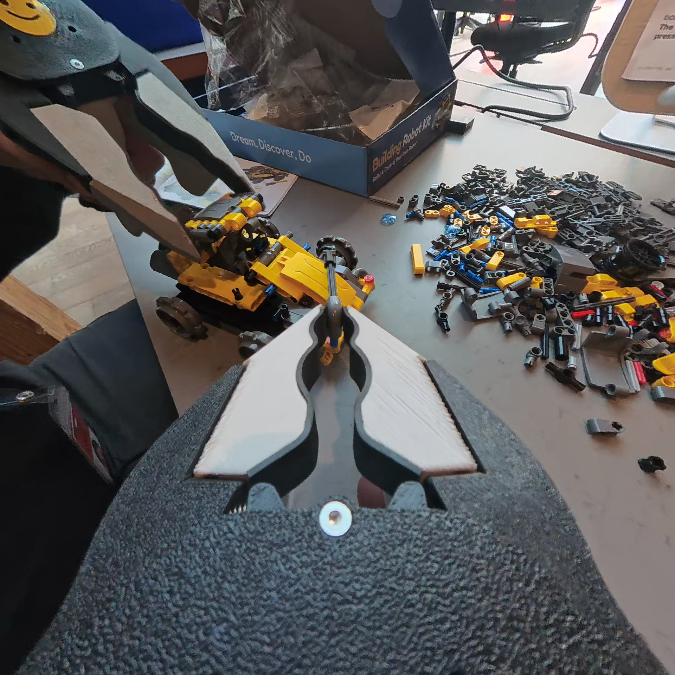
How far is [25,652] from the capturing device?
0.522ft

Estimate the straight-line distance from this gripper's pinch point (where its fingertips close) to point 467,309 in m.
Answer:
0.130

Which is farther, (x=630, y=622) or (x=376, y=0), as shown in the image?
(x=376, y=0)

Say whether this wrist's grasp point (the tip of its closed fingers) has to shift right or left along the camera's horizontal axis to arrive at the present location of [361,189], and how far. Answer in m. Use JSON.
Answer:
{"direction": "right", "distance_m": 0.029}

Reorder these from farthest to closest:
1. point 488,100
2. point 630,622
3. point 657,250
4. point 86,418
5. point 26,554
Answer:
point 488,100 → point 86,418 → point 657,250 → point 26,554 → point 630,622

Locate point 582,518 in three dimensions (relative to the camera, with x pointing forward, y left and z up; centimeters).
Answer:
(14.6, -12.6, -9.4)

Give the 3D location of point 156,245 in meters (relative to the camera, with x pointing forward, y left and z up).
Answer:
(0.317, 0.203, 0.103)

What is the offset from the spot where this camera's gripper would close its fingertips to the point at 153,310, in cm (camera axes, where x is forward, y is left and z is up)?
(10.6, 16.8, 1.1)

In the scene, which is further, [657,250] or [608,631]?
[657,250]

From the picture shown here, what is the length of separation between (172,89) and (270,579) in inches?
10.53

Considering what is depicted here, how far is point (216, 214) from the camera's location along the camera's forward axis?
18.7 centimetres

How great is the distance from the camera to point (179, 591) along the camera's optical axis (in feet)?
0.140

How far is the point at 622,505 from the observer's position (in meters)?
0.148

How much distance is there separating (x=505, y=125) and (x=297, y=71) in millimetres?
318

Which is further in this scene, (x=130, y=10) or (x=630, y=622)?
(x=130, y=10)

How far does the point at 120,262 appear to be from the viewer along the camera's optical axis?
1.442 m

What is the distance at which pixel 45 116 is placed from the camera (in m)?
0.147

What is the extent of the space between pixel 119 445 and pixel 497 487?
1.064ft

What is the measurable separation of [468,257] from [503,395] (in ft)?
0.430

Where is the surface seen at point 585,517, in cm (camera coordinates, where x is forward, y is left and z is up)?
(14.7, -12.8, -9.3)

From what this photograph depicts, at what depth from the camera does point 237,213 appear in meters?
0.185

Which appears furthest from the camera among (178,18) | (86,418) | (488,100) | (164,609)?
(178,18)

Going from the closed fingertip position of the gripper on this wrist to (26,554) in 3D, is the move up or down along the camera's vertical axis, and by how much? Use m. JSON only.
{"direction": "down", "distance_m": 0.148}

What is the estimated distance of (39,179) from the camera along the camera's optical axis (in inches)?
8.26

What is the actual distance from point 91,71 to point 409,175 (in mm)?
319

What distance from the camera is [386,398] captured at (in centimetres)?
8.3

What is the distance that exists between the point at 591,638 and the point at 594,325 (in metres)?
0.239
